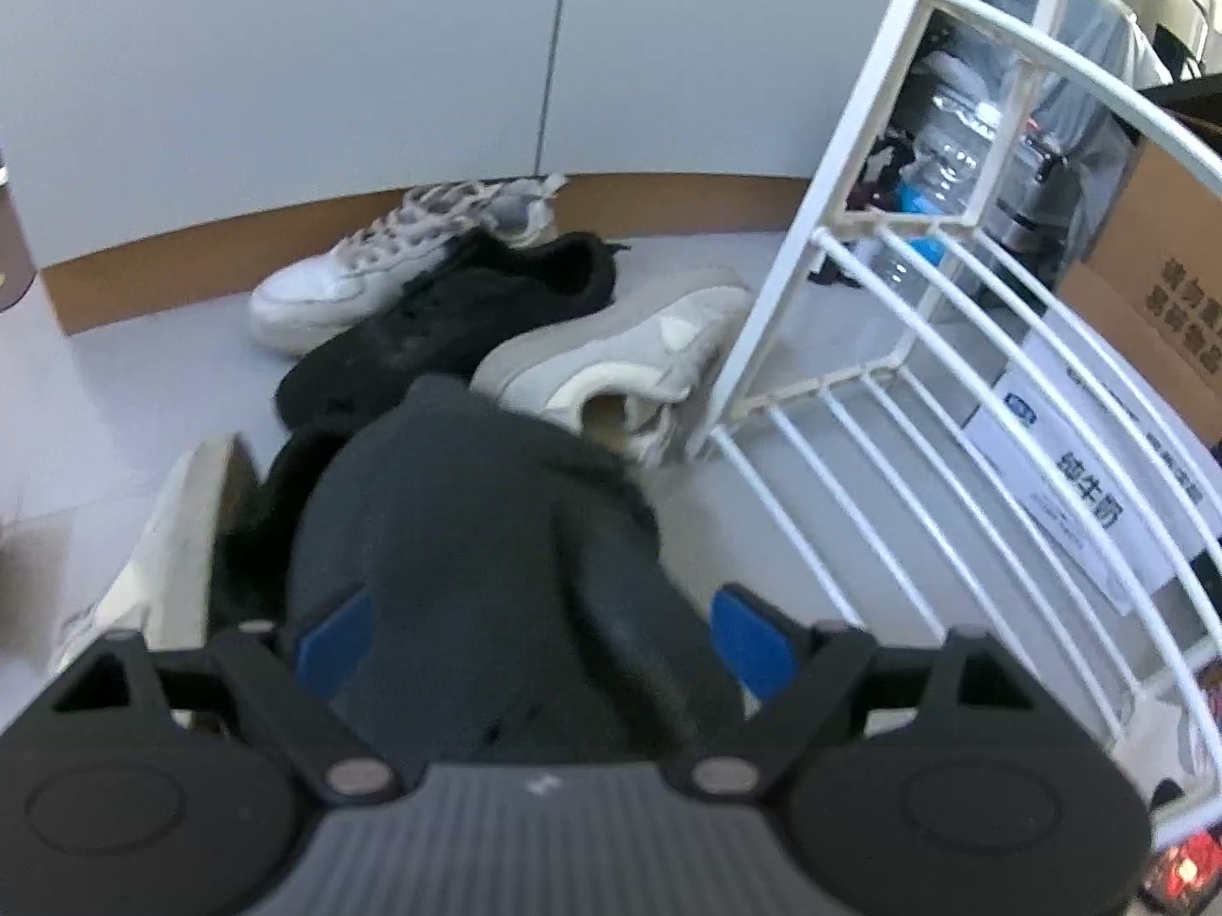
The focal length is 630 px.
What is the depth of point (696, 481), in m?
0.474
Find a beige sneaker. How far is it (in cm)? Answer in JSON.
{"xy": [633, 357], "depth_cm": 41.7}
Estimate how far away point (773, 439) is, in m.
0.516
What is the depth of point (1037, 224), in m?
0.636
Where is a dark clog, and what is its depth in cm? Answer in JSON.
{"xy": [490, 567], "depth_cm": 23.2}
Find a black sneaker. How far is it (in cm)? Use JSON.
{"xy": [456, 323], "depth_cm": 42.6}
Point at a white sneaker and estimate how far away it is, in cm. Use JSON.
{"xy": [397, 264], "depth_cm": 48.1}
